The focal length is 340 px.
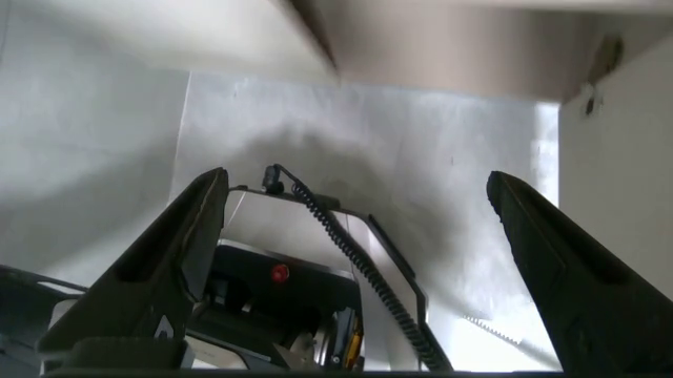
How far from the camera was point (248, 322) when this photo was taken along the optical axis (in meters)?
0.53

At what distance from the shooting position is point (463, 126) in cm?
70.9

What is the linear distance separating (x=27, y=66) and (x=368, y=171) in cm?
62.1

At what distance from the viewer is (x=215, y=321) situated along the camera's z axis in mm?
496

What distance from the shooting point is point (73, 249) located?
26.84 inches

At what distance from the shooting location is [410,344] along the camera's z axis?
0.48 metres

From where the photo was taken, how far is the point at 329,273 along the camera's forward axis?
1.760 feet

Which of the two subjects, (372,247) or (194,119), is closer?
(372,247)

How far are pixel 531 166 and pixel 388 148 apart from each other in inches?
11.14

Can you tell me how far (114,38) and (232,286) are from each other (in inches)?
18.55

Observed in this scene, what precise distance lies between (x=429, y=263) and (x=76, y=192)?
71.6 centimetres

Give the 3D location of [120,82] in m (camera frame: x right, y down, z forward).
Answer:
(-0.441, -0.215, 0.705)

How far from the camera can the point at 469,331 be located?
69.2 centimetres

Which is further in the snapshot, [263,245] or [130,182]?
[130,182]

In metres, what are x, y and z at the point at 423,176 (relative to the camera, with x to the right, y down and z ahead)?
(0.185, -0.021, 0.727)

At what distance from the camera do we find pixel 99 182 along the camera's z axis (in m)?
0.71

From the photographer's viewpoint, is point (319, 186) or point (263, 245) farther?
point (319, 186)

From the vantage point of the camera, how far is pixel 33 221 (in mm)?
604

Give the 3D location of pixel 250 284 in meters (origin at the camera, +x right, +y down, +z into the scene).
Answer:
(-0.141, 0.163, 0.577)

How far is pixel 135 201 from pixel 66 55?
0.34 meters

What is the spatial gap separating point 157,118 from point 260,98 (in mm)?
248
